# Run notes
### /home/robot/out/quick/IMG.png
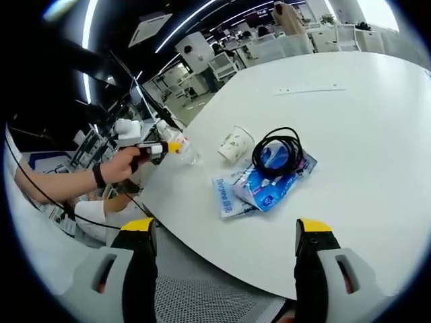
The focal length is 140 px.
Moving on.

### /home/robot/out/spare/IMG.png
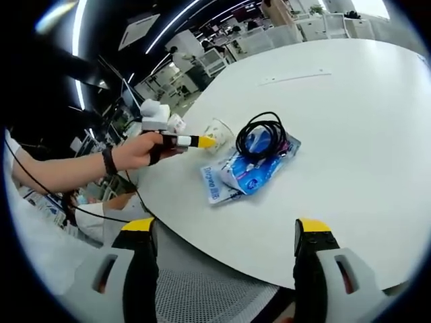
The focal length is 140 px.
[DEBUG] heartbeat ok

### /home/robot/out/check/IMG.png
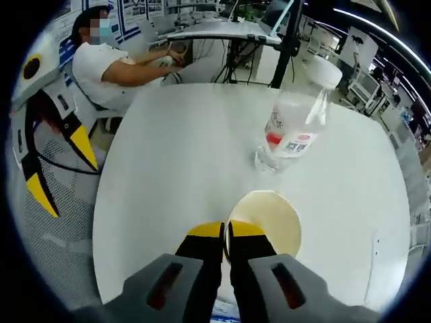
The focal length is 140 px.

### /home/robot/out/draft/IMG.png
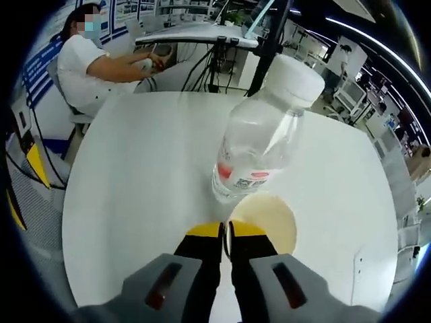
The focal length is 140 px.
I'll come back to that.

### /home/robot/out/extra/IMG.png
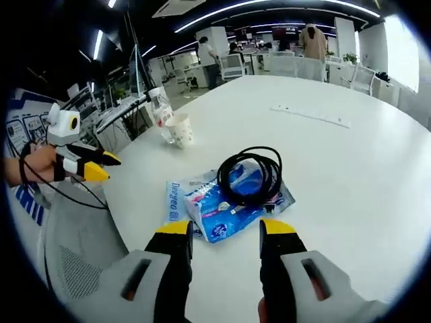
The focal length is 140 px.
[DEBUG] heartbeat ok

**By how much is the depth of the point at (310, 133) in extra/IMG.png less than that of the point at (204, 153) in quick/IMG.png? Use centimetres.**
15.5 cm

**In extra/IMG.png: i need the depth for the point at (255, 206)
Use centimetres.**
19.7 cm

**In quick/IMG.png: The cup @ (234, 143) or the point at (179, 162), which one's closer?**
the cup @ (234, 143)

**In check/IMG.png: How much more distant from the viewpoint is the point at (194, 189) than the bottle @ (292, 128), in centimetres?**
7.3 cm

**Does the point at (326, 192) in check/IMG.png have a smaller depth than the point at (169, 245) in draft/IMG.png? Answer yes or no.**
no

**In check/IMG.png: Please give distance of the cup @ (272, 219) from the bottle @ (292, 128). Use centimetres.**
8.6 cm

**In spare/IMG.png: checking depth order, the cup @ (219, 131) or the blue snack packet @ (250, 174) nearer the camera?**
the blue snack packet

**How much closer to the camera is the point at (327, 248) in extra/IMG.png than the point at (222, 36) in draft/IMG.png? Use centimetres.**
6.3 cm

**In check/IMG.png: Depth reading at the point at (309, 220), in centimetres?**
17.8 cm

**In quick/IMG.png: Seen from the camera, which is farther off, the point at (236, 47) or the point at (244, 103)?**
the point at (236, 47)

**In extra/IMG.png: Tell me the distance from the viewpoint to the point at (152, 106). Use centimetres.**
35.5 cm

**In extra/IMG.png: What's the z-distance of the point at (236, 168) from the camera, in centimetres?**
25.2 cm

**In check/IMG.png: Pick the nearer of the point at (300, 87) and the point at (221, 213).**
the point at (300, 87)

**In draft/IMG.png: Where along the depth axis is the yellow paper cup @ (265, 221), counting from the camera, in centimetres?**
11.4 cm

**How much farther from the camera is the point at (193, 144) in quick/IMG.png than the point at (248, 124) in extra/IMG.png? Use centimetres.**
15.3 cm

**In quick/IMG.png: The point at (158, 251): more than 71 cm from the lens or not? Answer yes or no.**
no

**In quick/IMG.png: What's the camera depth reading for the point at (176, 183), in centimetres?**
45.9 cm

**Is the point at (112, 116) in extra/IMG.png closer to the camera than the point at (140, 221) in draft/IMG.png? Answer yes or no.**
no

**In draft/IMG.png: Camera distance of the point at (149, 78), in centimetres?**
49.3 cm

